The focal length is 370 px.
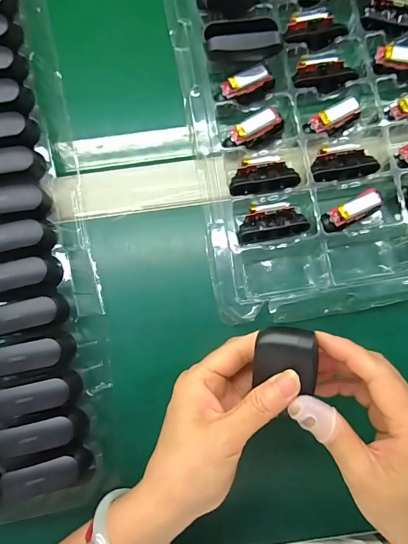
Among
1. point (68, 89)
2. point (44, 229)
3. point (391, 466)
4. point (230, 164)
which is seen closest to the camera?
point (391, 466)

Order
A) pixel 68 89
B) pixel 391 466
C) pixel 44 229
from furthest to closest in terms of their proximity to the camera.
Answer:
pixel 68 89, pixel 44 229, pixel 391 466

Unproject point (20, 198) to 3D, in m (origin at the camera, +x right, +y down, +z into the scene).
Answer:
(-0.146, -0.058, 0.297)

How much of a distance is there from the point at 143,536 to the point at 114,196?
0.872ft

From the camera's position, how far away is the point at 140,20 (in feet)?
1.315

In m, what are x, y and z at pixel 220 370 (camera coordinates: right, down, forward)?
(0.011, 0.066, 0.244)

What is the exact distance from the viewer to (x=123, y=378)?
32.5cm

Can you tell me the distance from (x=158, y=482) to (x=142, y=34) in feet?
1.394

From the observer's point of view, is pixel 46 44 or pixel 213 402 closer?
pixel 213 402

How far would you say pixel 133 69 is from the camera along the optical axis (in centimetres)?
40.4

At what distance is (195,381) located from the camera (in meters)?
0.239

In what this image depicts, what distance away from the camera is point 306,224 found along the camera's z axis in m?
0.317

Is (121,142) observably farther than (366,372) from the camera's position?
Yes

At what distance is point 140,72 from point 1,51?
0.135m

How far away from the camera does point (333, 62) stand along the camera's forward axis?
13.35 inches

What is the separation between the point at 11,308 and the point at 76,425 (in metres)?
0.105

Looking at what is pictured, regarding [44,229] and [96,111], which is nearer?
[44,229]

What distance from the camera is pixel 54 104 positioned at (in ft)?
1.156

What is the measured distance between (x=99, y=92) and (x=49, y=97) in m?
0.059

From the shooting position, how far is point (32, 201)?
300 mm

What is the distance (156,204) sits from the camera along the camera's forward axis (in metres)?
0.339

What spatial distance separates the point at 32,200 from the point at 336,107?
0.872ft

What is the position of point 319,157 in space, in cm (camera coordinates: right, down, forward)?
(10.3, -10.1, 32.7)
